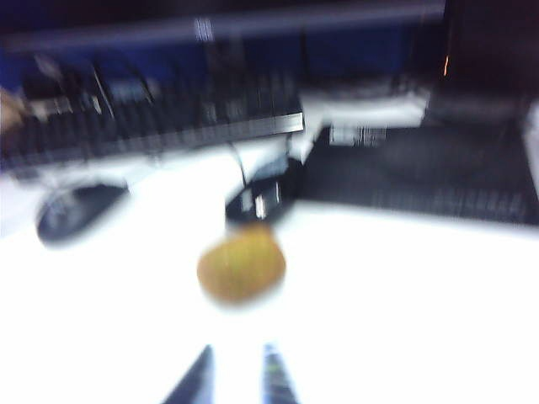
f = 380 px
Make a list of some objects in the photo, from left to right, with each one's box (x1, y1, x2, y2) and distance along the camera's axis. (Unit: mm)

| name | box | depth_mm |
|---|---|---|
| black keyboard | [1, 78, 303, 170] | 545 |
| black computer mouse | [37, 183, 128, 242] | 390 |
| orange fruit | [197, 224, 286, 303] | 286 |
| black computer mouse | [226, 156, 302, 223] | 367 |
| black flat box | [299, 124, 539, 226] | 427 |

